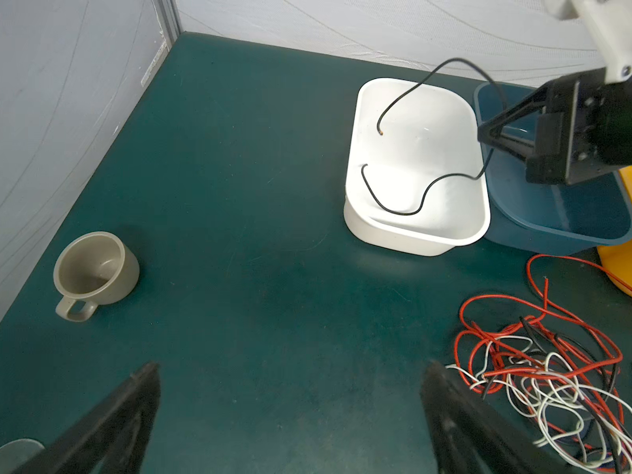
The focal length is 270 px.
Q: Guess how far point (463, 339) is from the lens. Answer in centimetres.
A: About 32.4cm.
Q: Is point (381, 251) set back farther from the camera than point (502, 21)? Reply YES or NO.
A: NO.
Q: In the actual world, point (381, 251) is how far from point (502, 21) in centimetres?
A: About 44.5cm.
